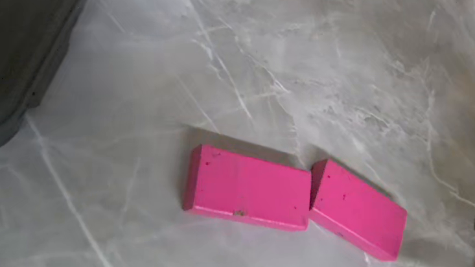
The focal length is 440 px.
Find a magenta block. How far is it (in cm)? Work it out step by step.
Position in the image: (350, 209)
Edge pixels: (340, 236), (370, 186)
Size in the image = √((370 - 340)² + (236 - 186)²) = 58 px
Real size ≈ 3.2 cm
Distance = focal length × real size / size in the image = 440 × 3.2 / 58 = 24.3 cm
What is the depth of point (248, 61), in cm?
23.6
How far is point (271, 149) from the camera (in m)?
0.23
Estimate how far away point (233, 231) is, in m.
0.21
